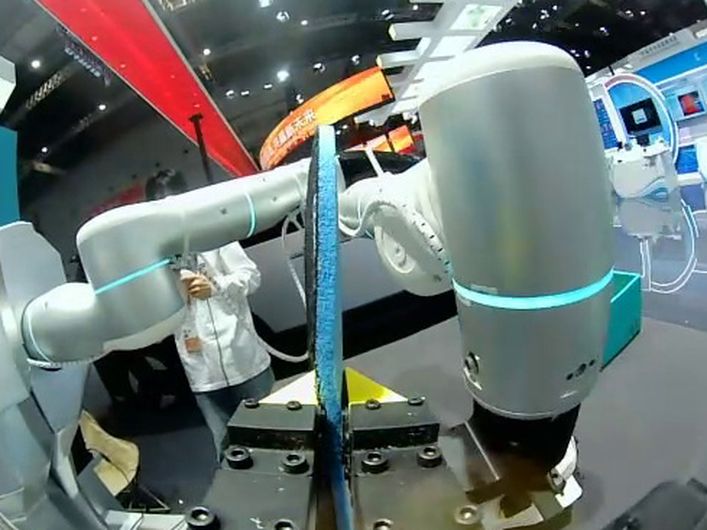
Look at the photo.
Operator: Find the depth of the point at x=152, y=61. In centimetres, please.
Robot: Somewhere near 355.3cm.
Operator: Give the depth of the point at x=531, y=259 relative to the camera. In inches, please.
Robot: 4.3in.
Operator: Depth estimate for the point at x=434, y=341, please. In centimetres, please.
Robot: It's roughly 93.2cm from the lens.
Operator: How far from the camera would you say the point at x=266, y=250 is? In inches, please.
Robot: Looks like 102.6in.
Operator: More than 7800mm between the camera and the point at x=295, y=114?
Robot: No
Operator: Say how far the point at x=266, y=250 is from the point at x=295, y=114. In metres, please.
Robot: Estimated: 4.879m.
